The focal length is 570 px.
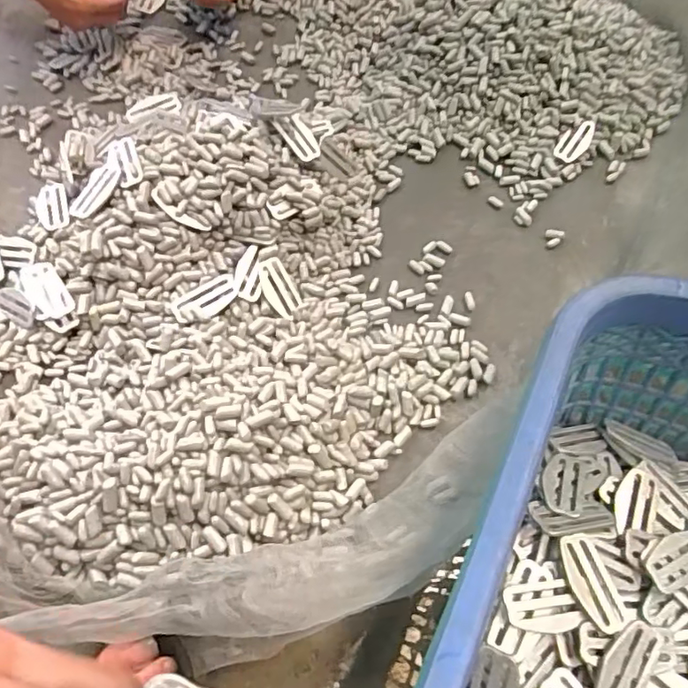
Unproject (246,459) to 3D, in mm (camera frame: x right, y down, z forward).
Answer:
(-73, 86, 429)

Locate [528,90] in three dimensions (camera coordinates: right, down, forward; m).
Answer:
(0.207, -0.284, 0.643)

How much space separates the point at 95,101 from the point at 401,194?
0.371m

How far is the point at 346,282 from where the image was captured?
21.99 inches

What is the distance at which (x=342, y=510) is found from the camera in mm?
441

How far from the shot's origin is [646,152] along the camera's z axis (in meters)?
0.658

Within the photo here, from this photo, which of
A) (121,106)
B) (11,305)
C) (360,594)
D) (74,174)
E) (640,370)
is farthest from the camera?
(121,106)

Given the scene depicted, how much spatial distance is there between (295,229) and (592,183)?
0.336 metres

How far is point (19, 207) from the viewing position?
0.579 metres

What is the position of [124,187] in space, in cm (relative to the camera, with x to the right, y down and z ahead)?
(-20.2, -14.5, 52.8)

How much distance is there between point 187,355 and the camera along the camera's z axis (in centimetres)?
48.0

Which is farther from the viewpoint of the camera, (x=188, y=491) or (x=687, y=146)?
(x=687, y=146)

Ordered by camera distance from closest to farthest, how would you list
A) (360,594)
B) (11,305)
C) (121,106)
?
(360,594) → (11,305) → (121,106)

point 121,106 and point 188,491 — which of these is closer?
point 188,491

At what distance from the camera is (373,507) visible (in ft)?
1.467

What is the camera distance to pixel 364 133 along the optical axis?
649mm

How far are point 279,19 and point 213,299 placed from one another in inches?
17.66

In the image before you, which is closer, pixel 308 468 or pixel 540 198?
pixel 308 468

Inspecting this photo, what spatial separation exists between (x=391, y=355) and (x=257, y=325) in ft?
0.401

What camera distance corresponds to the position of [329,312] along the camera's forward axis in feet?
1.754

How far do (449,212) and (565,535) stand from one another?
35.5 centimetres

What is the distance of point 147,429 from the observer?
44.5 cm

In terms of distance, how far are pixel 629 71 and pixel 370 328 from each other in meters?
0.451
